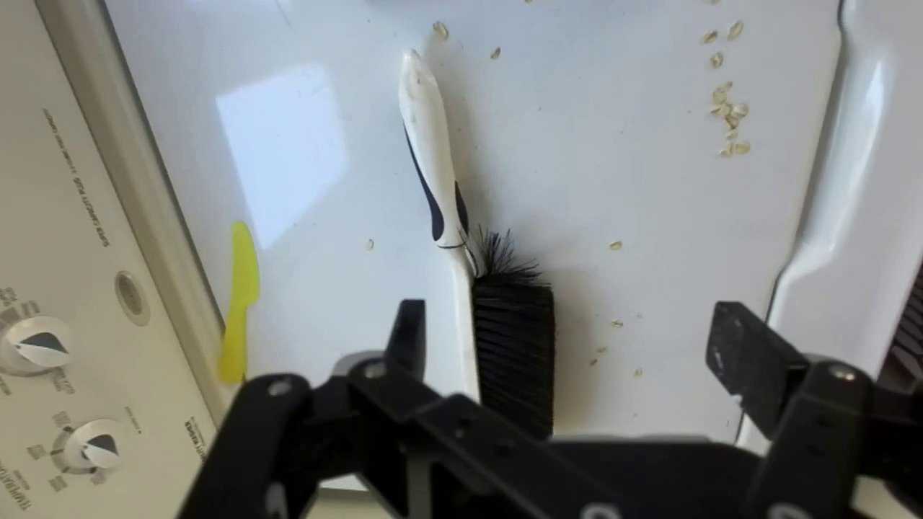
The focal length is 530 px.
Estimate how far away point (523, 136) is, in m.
0.335
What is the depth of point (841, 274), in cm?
34.9
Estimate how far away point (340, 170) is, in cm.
36.7
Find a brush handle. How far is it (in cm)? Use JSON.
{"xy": [418, 94], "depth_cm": 32.3}
